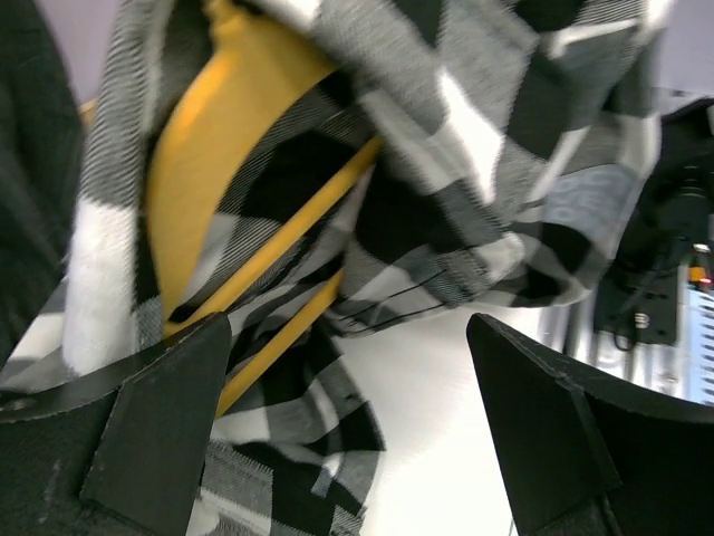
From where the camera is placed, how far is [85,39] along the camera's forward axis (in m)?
0.648

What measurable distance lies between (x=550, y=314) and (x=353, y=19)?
38.6cm

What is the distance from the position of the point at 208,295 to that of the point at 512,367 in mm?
91

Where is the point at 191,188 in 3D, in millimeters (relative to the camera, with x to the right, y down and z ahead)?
(-41, -20, 105)

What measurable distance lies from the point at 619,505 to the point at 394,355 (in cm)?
33.2

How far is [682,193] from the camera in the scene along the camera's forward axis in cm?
32.5

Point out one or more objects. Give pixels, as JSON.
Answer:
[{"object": "yellow hanger", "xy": [201, 145]}]

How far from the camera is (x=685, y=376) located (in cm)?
36.7

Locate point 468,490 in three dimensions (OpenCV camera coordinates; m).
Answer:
(0.084, 0.168, 0.331)

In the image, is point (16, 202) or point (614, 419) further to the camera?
point (16, 202)

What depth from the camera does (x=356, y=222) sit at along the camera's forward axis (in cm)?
17.1

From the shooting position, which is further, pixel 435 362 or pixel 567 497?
pixel 435 362

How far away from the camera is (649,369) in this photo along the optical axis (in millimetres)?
373

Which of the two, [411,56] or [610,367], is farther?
[610,367]

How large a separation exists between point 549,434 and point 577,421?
0.014 metres

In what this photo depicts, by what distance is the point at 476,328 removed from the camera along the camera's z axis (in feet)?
0.482

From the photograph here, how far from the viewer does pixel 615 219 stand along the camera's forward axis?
0.774ft

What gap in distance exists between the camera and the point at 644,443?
6.2 cm
